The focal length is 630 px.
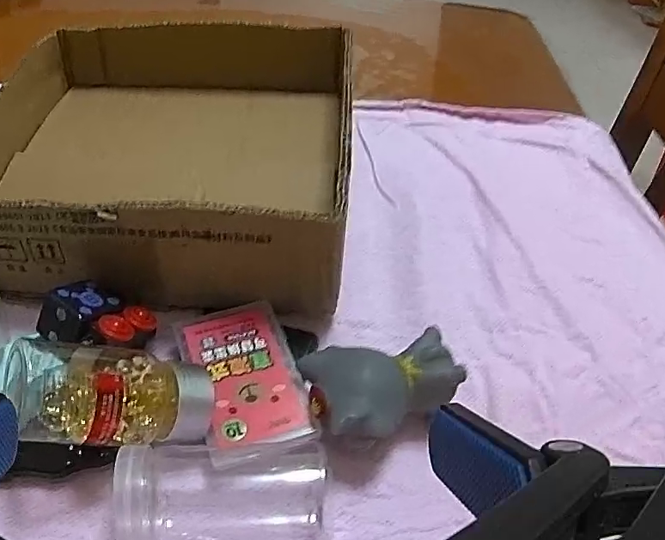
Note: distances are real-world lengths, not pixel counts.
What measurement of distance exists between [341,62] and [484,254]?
190 mm

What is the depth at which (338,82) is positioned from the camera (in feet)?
1.704

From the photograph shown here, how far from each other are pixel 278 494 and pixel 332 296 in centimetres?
11.3

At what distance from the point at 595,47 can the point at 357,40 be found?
7.625 feet

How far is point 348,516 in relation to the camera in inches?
11.37

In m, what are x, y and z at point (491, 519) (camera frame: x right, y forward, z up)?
(0.021, 0.074, -0.031)

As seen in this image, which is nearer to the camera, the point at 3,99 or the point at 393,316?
the point at 393,316

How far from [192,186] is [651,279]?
32.8 centimetres

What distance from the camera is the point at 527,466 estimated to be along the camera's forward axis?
0.099 metres

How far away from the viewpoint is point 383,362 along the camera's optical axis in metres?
0.308

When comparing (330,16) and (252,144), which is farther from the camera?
(330,16)

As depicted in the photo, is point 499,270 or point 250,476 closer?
point 250,476

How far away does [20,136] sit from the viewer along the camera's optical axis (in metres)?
0.439

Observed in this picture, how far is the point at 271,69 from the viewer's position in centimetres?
51.3

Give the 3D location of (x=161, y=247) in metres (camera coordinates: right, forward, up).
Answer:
(-0.089, 0.327, 0.012)

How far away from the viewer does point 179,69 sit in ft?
1.680

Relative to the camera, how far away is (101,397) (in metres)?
0.252

